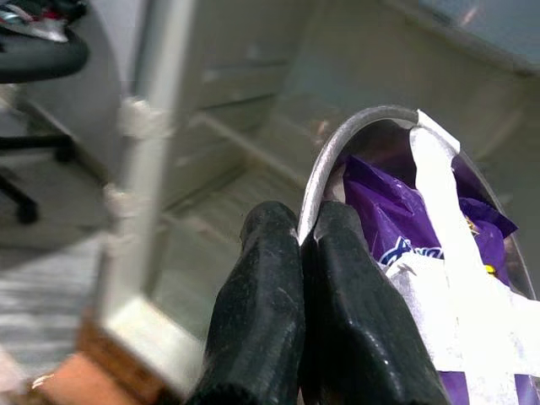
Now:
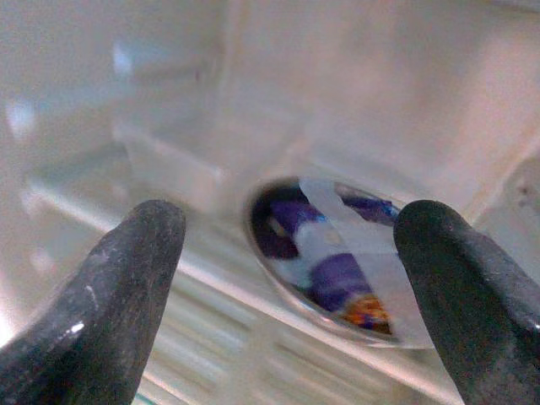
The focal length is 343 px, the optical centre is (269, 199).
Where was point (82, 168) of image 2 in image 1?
[220, 109]
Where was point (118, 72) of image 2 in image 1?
[248, 59]
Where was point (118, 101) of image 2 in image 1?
[243, 76]
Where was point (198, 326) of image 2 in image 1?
hidden
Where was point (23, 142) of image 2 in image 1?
[206, 87]
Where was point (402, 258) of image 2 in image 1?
on the gripper
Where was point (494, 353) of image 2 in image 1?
on the gripper
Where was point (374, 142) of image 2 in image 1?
hidden
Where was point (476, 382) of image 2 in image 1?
on the gripper
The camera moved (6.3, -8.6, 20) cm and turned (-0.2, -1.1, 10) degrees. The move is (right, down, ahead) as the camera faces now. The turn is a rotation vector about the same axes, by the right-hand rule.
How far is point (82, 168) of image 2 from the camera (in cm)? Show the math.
In image 1: (220, 109)
Lens distortion: small
Corrected for the turn = (220, 109) rotated by (0.2, 1.1, -10) degrees = (212, 117)
Shift in x = 212 - 82 = 130 px
Pixels from centre = 212 - 269 = -57 px
Depth = (focal length × move right - pixels from centre × move ahead) / shift = (343 × 6.3 - (-57) × 20) / 130 = (2160.9 - (-1140)) / 130 = 3300.9 / 130 = 25.4 cm
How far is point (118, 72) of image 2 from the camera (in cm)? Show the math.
In image 1: (248, 59)
Lens distortion: small
Corrected for the turn = (248, 59) rotated by (0.2, 1.1, -10) degrees = (230, 63)
Shift in x = 230 - 118 = 112 px
Pixels from centre = 230 - 269 = -39 px
Depth = (focal length × move right - pixels from centre × move ahead) / shift = (343 × 6.3 - (-39) × 20) / 112 = (2160.9 - (-780)) / 112 = 2940.9 / 112 = 26.3 cm
